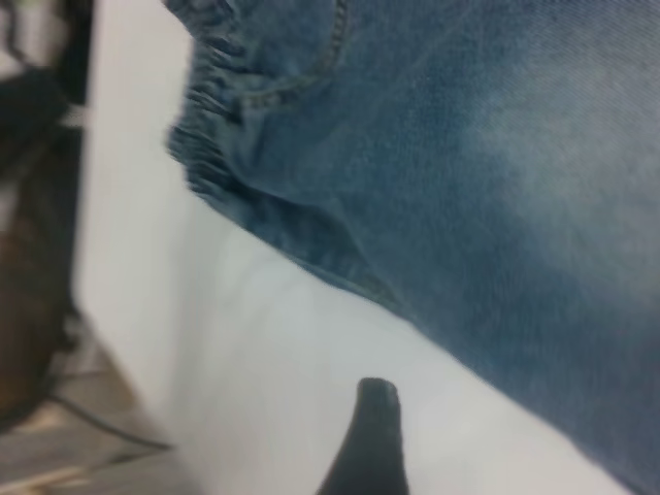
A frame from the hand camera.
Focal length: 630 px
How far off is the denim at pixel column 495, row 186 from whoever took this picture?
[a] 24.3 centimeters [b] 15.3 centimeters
a
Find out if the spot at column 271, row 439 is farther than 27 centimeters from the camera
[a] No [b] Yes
b
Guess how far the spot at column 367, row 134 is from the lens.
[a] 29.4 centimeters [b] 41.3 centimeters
a
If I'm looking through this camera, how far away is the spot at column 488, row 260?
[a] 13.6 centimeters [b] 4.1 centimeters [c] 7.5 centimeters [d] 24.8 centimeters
d
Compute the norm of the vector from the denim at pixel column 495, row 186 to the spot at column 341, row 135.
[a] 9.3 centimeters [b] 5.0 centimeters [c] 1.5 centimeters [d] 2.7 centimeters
a
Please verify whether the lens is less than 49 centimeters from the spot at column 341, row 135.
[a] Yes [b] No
a
